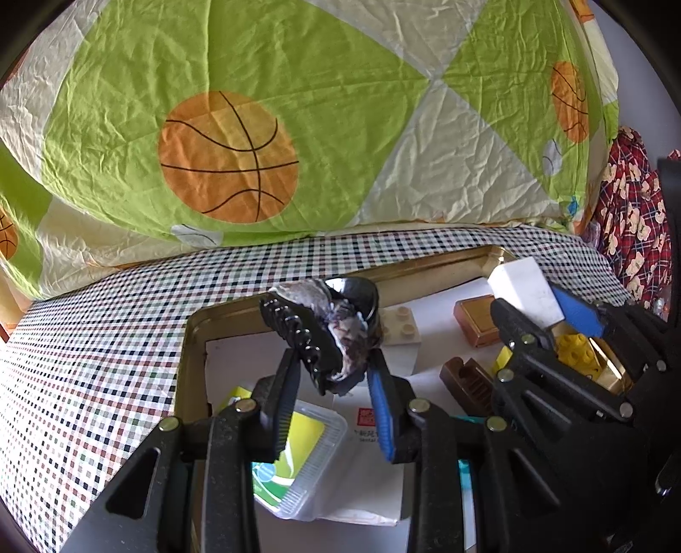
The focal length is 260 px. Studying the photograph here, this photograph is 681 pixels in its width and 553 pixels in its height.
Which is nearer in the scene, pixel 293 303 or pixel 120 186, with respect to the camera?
pixel 293 303

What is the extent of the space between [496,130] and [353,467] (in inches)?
15.63

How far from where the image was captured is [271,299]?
135 millimetres

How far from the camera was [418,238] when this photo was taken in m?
0.33

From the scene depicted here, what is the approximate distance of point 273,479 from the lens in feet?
0.27

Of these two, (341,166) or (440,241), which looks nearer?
(341,166)

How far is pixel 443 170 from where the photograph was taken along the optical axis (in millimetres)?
285

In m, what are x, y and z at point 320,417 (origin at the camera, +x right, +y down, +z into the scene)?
(-0.005, 0.054, 0.103)

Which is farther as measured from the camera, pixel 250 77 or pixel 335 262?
pixel 335 262

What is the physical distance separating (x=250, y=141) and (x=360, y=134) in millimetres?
118

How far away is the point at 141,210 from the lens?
25.0 centimetres

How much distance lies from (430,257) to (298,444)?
178mm

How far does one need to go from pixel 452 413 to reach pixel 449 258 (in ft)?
0.44

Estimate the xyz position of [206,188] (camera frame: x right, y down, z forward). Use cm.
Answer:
(-14.0, -11.4, 24.9)

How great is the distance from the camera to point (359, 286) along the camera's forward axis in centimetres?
12.4

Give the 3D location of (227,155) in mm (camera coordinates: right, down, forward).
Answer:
(-112, -143, 234)

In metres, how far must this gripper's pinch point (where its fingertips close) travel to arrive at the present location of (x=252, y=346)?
0.09

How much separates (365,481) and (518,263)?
152 millimetres

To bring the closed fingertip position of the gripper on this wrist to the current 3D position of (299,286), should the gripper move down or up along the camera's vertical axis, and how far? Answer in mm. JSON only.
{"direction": "up", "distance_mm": 37}

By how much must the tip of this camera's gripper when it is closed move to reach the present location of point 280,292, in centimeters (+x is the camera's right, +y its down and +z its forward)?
(-2.7, -3.4, 0.4)

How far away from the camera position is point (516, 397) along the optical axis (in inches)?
2.85

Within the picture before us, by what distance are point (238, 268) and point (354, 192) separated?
0.542 ft

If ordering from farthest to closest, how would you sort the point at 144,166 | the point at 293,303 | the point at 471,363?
1. the point at 144,166
2. the point at 471,363
3. the point at 293,303

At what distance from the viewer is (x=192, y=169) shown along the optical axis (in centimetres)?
23.2

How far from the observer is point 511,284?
128 millimetres

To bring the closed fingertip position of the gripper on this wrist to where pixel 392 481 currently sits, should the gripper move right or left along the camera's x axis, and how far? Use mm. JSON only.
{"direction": "right", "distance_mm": 28}

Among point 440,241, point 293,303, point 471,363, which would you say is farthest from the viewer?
point 440,241
